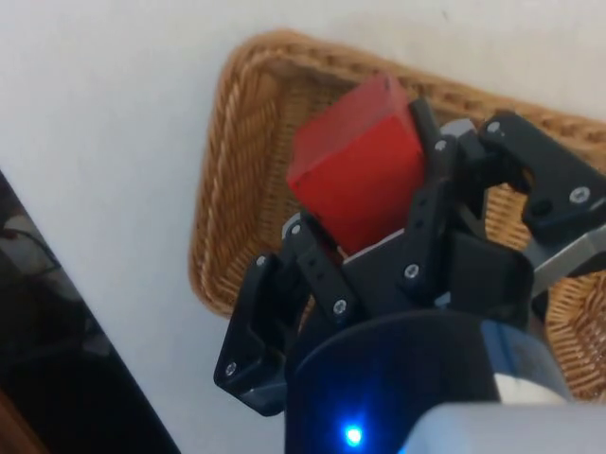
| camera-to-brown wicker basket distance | 33.1 cm. |
